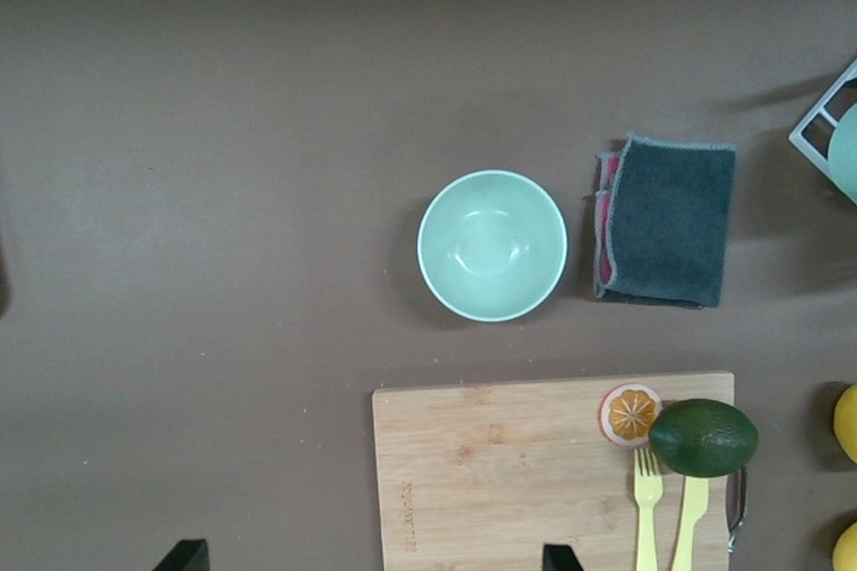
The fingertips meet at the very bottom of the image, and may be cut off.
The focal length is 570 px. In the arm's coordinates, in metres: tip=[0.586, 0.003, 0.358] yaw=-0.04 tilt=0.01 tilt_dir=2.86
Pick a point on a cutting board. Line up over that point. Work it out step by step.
Cutting board: pixel (497, 472)
Going straight down, the gripper lands at: (406, 372)
Error right in the picture: about 0.083 m
Error up in the picture: about -0.092 m
Picture right, in the arm's axes = (cos(yaw), sin(yaw)) = (cos(-0.04), sin(-0.04)) = (0.999, -0.040)
Picture up, in the arm's axes = (-sin(yaw), cos(yaw)) = (0.040, 0.999)
Move = error right * picture right + error up * picture up = 0.083 * (0.999, -0.040) + (-0.092) * (0.040, 0.999) = (0.079, -0.095) m
Target = tip + move = (0.586, 0.003) + (0.079, -0.095) = (0.665, -0.092) m
Distance to move = sqrt(0.079^2 + (-0.095)^2) = 0.124 m
Lined up to begin with (within 0.02 m)? 0.124 >= 0.02, so no
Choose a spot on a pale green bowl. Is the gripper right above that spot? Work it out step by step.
Pale green bowl: pixel (494, 232)
Going straight down, the gripper lands at: (406, 372)
Error right in the picture: about 0.078 m
Error up in the picture: about 0.124 m
Picture right, in the arm's axes = (cos(yaw), sin(yaw)) = (cos(-0.04), sin(-0.04)) = (0.999, -0.040)
Picture up, in the arm's axes = (-sin(yaw), cos(yaw)) = (0.040, 0.999)
Move = error right * picture right + error up * picture up = 0.078 * (0.999, -0.040) + 0.124 * (0.040, 0.999) = (0.083, 0.121) m
Target = tip + move = (0.586, 0.003) + (0.083, 0.121) = (0.669, 0.124) m
Distance to move = sqrt(0.083^2 + 0.121^2) = 0.147 m
Lined up (within 0.02 m)? 0.147 >= 0.02, so no
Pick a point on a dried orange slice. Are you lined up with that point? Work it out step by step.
Dried orange slice: pixel (629, 408)
Going straight down, the gripper lands at: (406, 372)
Error right in the picture: about 0.200 m
Error up in the picture: about -0.031 m
Picture right, in the arm's axes = (cos(yaw), sin(yaw)) = (cos(-0.04), sin(-0.04)) = (0.999, -0.040)
Picture up, in the arm's axes = (-sin(yaw), cos(yaw)) = (0.040, 0.999)
Move = error right * picture right + error up * picture up = 0.200 * (0.999, -0.040) + (-0.031) * (0.040, 0.999) = (0.199, -0.039) m
Target = tip + move = (0.586, 0.003) + (0.199, -0.039) = (0.785, -0.036) m
Distance to move = sqrt(0.199^2 + (-0.039)^2) = 0.203 m
Lined up (within 0.02 m)? 0.203 >= 0.02, so no
